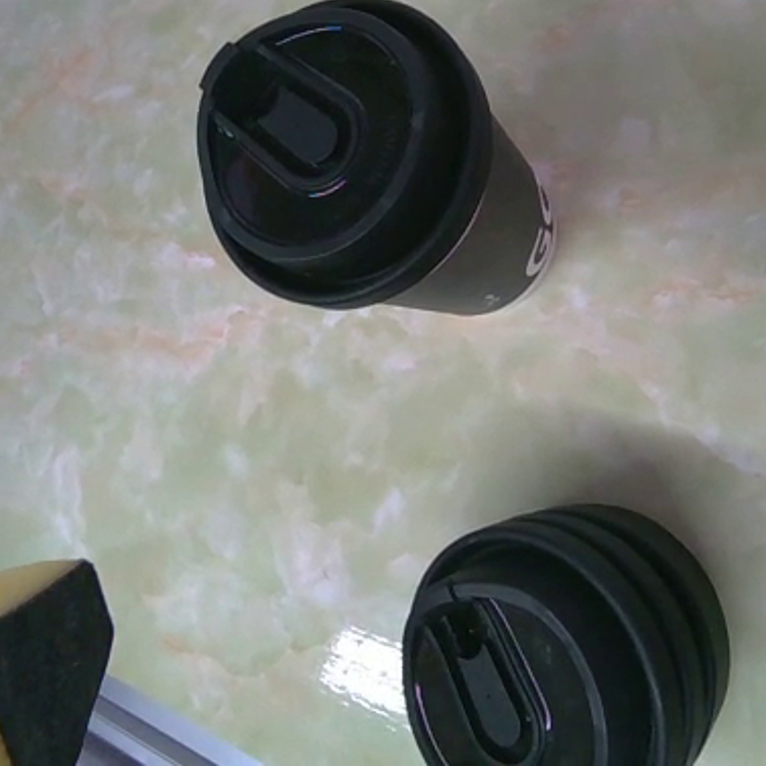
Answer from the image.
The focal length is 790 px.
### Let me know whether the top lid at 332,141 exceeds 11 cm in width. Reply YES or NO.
NO.

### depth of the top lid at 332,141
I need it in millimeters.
205

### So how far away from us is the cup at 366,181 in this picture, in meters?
0.201

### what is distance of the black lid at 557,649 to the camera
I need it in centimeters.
20.3

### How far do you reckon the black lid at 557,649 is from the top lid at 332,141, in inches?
5.6

